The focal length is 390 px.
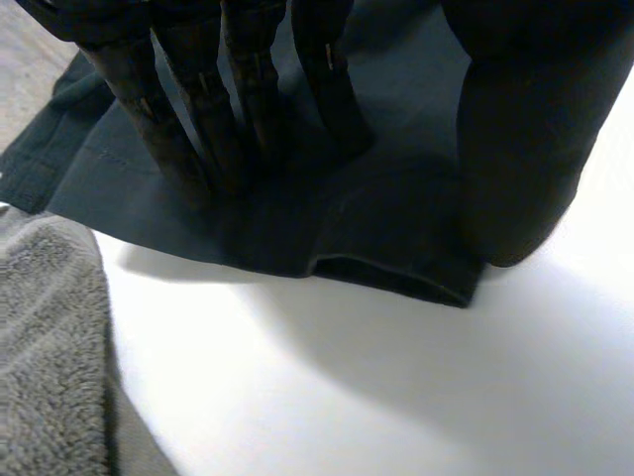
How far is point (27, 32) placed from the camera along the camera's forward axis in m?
0.53

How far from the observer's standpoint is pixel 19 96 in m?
0.54

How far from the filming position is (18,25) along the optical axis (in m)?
0.52

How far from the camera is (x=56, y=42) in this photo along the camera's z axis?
1.826 ft

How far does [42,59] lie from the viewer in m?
0.55

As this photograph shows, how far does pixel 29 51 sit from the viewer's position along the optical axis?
0.54 metres

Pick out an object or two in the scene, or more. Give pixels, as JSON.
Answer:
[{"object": "cloth", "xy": [396, 238]}]
